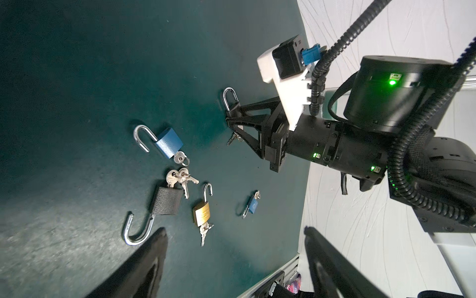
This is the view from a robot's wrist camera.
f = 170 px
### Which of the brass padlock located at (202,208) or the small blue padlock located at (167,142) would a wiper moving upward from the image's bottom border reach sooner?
The brass padlock.

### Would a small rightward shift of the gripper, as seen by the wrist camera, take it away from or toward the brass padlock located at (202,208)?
Away from.

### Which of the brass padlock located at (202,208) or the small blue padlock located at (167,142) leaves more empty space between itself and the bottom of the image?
The small blue padlock.

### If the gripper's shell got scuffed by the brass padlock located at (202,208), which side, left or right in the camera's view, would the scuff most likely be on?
Left.

